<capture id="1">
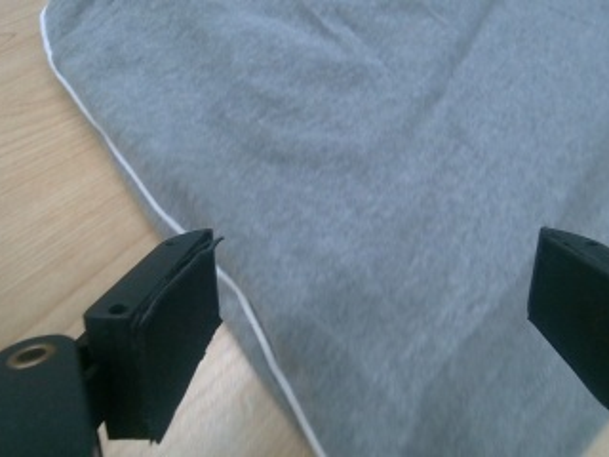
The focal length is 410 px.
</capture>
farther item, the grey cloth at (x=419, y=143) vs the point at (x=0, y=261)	The grey cloth at (x=419, y=143)
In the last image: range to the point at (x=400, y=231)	176 millimetres
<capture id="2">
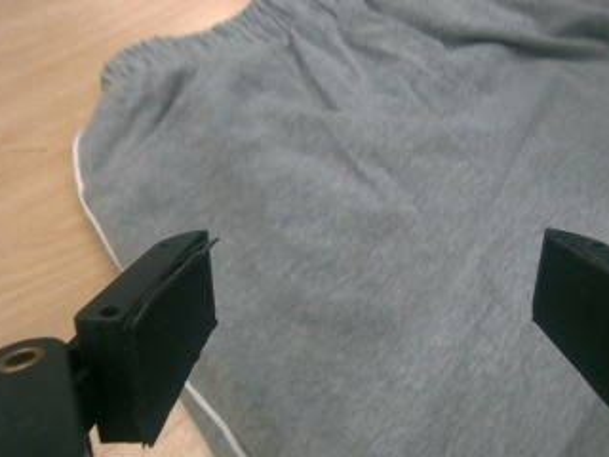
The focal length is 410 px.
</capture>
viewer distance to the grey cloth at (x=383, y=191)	202 millimetres
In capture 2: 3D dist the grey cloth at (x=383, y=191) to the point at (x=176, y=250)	133 millimetres
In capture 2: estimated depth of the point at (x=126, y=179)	197 millimetres
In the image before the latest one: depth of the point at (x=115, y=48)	198 millimetres
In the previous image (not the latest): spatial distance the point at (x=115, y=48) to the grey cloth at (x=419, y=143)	151 millimetres
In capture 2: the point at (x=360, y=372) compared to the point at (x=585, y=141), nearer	The point at (x=360, y=372)
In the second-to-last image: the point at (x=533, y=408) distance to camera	143 millimetres
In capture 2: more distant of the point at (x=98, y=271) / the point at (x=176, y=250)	The point at (x=98, y=271)
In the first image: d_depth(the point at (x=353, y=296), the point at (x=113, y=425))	93 millimetres
